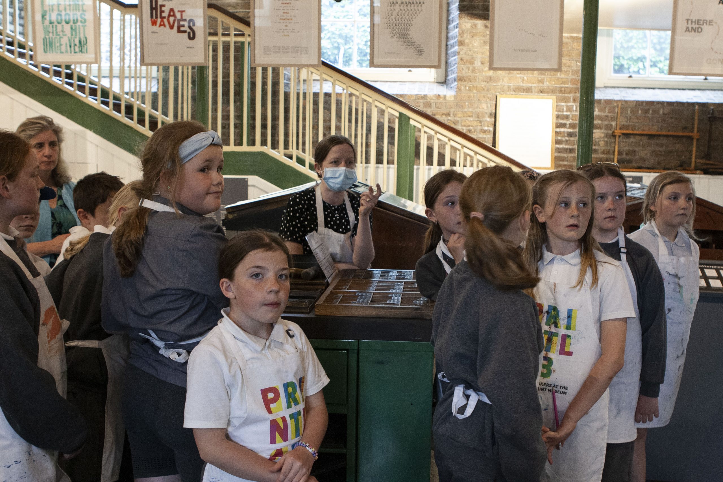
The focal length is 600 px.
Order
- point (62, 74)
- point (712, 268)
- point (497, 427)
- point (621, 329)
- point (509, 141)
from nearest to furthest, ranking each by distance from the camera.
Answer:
point (497, 427)
point (621, 329)
point (712, 268)
point (62, 74)
point (509, 141)

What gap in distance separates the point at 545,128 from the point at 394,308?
6153 mm

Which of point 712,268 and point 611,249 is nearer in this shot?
point 611,249

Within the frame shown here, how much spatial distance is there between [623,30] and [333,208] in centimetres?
684

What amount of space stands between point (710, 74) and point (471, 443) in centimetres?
280

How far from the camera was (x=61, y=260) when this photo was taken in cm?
201

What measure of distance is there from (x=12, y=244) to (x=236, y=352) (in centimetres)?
62

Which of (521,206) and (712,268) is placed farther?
(712,268)

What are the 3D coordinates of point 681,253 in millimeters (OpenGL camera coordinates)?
(1280, -51, -2404)

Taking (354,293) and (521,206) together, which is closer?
(521,206)

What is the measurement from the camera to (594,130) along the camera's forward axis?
7641 millimetres

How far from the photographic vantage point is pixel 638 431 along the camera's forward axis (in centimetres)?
222

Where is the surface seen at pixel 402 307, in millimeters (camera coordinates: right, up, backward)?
(126, -204, -1839)

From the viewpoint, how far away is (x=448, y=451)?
1385mm

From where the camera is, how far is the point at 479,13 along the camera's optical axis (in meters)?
7.28

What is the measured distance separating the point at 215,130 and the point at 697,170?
19.3ft

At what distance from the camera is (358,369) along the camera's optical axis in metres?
1.85

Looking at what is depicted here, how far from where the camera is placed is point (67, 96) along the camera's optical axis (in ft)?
18.0

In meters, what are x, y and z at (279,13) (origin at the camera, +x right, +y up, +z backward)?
(-0.46, 1.27, -3.35)

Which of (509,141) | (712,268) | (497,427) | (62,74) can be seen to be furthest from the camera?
(509,141)

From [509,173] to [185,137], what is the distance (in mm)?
829

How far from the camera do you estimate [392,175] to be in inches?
264

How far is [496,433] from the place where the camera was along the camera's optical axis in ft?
4.30
